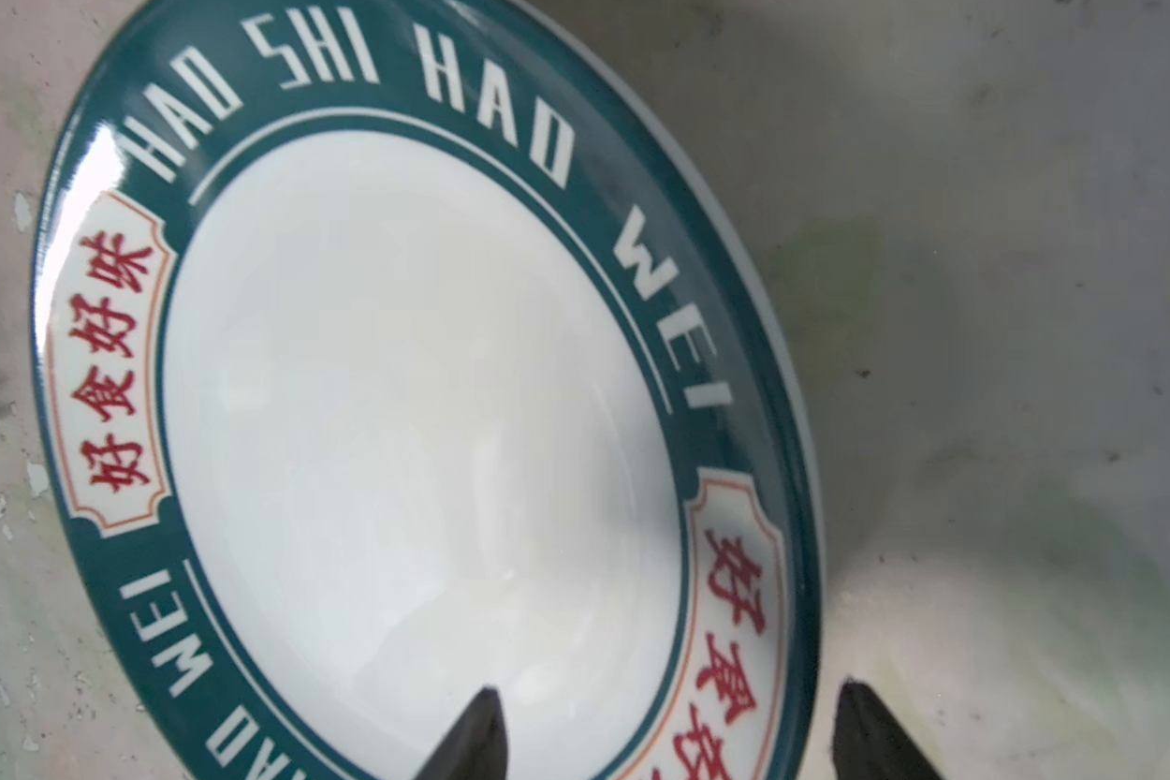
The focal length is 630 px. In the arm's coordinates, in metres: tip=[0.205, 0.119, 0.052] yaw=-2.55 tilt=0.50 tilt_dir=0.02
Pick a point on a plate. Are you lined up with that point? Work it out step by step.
Plate: pixel (420, 408)
Where the gripper would land: (702, 644)
Error right in the picture ~ -0.070 m
Error up in the picture ~ 0.030 m
Picture right, in the arm's axes = (cos(yaw), sin(yaw)) = (cos(-2.55), sin(-2.55)) = (-0.830, -0.558)
Picture up, in the arm's axes = (-sin(yaw), cos(yaw)) = (0.558, -0.830)
Move = error right * picture right + error up * picture up = -0.070 * (-0.830, -0.558) + 0.030 * (0.558, -0.830) = (0.075, 0.014) m
Goal = tip + move = (0.205, 0.119) + (0.075, 0.014) = (0.280, 0.133) m
Distance to move = sqrt(0.075**2 + 0.014**2) = 0.076 m
Lined up (within 0.02 m)? 0.076 >= 0.02, so no
